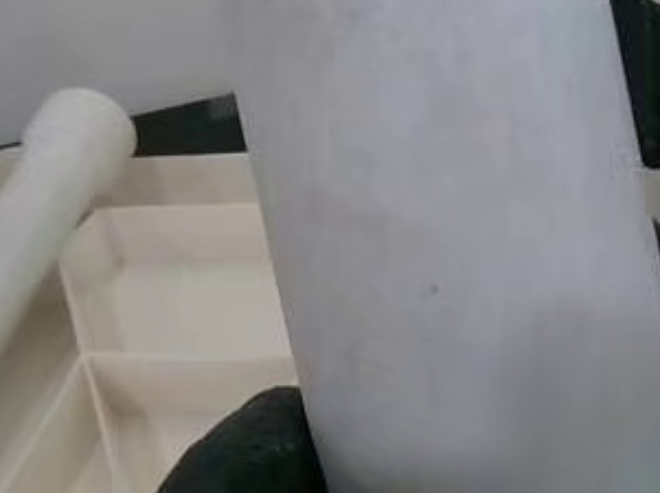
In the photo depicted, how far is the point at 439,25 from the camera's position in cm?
7.7

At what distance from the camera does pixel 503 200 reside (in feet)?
0.248

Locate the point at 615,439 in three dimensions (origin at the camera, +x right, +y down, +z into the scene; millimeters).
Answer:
(25, 17, 74)

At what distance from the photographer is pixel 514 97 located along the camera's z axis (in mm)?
76

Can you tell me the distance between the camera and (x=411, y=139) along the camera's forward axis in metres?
0.077

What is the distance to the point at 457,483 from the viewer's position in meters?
0.076

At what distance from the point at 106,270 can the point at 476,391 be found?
43.4 cm

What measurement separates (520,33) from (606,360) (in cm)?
2.9

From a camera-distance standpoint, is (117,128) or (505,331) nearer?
(505,331)

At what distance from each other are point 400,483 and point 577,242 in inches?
1.04

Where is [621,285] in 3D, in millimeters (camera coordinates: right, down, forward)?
(26, 3, 77)

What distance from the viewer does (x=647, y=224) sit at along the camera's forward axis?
0.269 feet

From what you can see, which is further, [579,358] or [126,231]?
[126,231]

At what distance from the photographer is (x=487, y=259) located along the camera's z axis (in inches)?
2.96

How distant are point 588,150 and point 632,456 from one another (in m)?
0.027

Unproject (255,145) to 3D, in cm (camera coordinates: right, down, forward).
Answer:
(-0.7, -0.9, 8.6)

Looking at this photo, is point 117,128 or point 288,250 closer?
point 288,250

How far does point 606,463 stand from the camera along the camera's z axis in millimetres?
74

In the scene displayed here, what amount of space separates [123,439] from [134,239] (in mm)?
144

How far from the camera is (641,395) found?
0.075 metres

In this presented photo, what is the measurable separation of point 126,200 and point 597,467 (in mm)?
480
